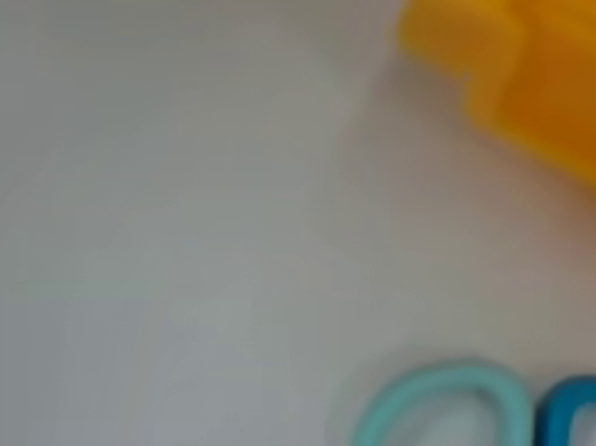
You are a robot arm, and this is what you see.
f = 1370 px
Check: the spot at pixel (x=318, y=247) nearer than 40 cm to camera?
(1) Yes
(2) No
Answer: (1)
What's the distance from my viewpoint to the spot at pixel (x=232, y=157)?
(1) 40.3 cm
(2) 21.6 cm
Answer: (2)
distance from the spot at pixel (x=248, y=7) to the spot at pixel (x=384, y=256)?
(1) 9.3 cm
(2) 6.6 cm
(3) 4.6 cm
(4) 3.2 cm
Answer: (3)
I want to know how far the spot at pixel (x=338, y=419) is from the camera.
(1) 20.8 cm
(2) 14.0 cm
Answer: (1)
